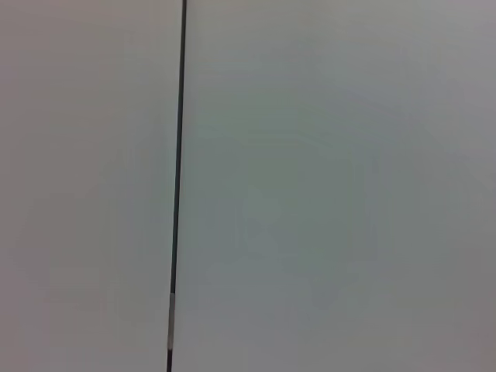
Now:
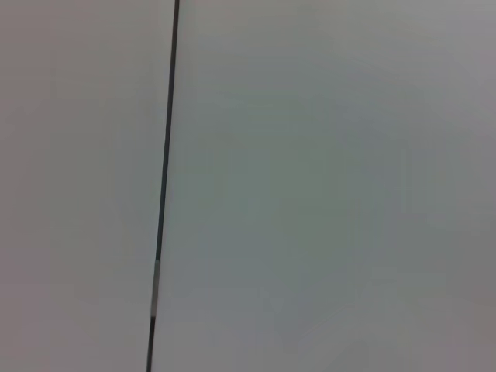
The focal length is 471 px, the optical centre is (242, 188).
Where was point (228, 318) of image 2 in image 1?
[246, 346]
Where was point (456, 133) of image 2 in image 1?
[460, 154]
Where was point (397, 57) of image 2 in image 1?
[398, 83]
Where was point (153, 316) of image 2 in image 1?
[169, 349]
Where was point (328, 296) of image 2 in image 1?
[343, 319]
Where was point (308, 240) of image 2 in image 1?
[321, 265]
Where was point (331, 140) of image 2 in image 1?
[338, 166]
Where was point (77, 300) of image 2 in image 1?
[98, 335]
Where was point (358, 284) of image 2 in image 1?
[372, 306]
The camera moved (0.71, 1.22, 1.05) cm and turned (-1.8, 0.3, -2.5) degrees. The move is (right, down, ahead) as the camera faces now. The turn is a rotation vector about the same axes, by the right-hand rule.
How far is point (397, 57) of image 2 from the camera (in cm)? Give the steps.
In image 1: (398, 83)
Lens distortion: small
Without the rotation = (398, 83) rotated by (1.8, -0.3, 2.5) degrees = (401, 74)
Disparity in y = 74 - 57 = 17 px
Pixels from centre = 74 - 188 = -114 px
Depth = (focal length * move down - pixels from centre * move ahead) / disparity = (471 * 1.22 - (-114) * 1.05) / 17 = (574.62 - (-119.7)) / 17 = 694.32 / 17 = 40.8 cm
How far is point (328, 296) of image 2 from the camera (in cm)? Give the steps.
In image 1: (343, 319)
Lens distortion: small
Without the rotation = (343, 319) rotated by (1.8, -0.3, 2.5) degrees = (334, 307)
Disparity in y = 307 - 296 = 11 px
Pixels from centre = 307 - 188 = 119 px
Depth = (focal length * move down - pixels from centre * move ahead) / disparity = (471 * 1.22 - 119 * 1.05) / 11 = (574.62 - 124.95) / 11 = 449.67 / 11 = 40.9 cm
